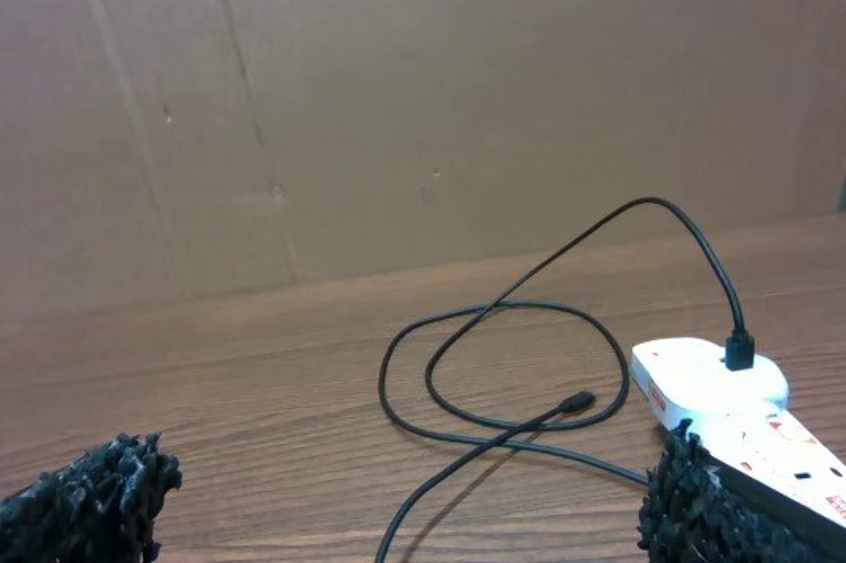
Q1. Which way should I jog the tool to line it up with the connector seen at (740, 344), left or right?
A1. right

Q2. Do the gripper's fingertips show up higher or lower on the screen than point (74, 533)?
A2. higher

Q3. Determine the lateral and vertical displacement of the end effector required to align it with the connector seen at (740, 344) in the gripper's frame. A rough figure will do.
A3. right 18 centimetres / down 8 centimetres

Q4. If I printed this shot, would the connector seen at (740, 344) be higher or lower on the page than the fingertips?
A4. higher

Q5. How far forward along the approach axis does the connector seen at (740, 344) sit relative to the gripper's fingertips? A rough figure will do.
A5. 17 centimetres

